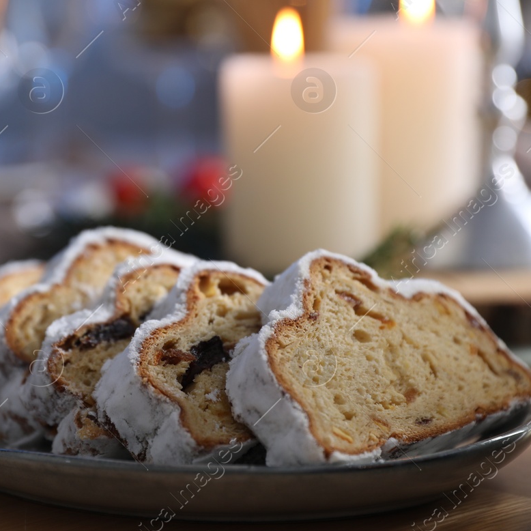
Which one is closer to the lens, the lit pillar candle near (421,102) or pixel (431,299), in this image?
Pixel (431,299), it seems.

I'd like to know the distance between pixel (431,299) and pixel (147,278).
They're about 3.9 inches apart.

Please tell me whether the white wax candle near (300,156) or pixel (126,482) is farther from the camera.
Looks like the white wax candle near (300,156).

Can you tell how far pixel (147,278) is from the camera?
Maybe 22.9 inches.

